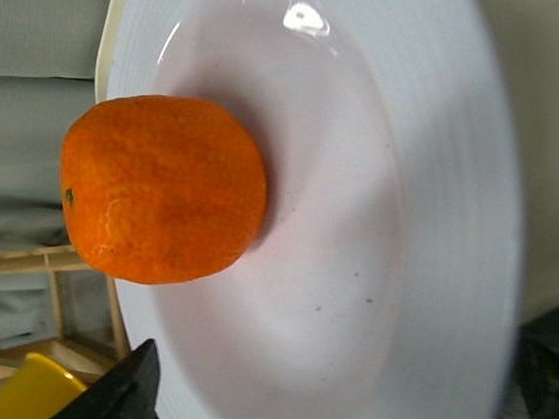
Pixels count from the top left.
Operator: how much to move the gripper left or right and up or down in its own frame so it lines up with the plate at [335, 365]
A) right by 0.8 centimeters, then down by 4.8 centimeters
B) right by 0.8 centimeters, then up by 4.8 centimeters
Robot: A
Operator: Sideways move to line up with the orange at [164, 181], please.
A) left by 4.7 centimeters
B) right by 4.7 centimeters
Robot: A
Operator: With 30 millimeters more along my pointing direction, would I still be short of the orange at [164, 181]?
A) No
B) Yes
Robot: B
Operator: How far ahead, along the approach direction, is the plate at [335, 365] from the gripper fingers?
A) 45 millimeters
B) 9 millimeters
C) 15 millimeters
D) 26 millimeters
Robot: A
